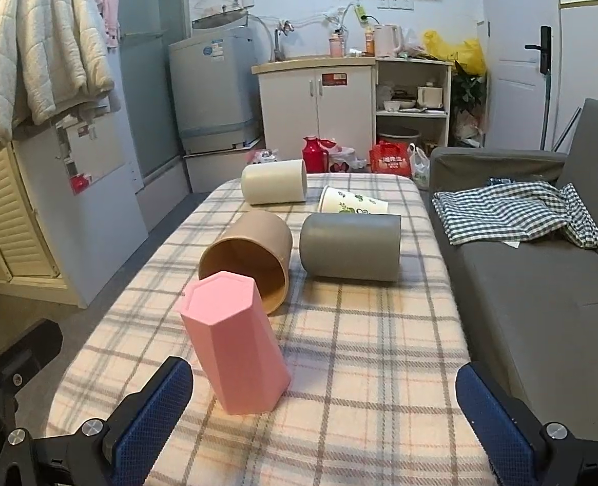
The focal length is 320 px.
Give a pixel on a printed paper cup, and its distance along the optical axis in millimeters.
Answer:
(351, 202), 377 millimeters

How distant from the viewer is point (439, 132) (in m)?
1.94

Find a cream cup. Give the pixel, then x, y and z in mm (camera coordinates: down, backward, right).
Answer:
[274, 189], at (-87, -506, -39)

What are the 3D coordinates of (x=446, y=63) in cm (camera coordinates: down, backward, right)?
(-115.4, -160.0, 88.6)

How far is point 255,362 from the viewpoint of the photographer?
0.20m

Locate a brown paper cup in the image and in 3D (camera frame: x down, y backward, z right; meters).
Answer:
[249,256], at (0.015, -0.372, -0.059)

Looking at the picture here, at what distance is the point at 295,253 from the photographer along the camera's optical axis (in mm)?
401

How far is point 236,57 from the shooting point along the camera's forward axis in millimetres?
1680

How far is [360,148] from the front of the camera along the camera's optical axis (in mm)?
1921

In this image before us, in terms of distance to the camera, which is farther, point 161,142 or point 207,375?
point 161,142

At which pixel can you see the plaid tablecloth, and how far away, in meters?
[351,387], 0.226 meters

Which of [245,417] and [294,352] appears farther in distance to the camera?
[294,352]

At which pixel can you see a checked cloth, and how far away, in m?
[516,212], 0.762 m

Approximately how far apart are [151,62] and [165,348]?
1972 mm

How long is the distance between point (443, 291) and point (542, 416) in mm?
304

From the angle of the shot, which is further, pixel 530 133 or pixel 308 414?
pixel 530 133

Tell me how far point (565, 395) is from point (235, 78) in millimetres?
2040

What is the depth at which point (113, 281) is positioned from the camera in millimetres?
1319

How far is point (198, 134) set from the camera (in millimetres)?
1946

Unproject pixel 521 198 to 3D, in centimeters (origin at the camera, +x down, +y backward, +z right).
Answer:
(-15.6, -81.1, 69.4)

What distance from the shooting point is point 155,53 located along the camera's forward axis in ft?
5.26

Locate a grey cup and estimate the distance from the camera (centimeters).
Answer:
(351,246), 30.7 centimeters

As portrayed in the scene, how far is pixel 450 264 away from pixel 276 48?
1964 millimetres
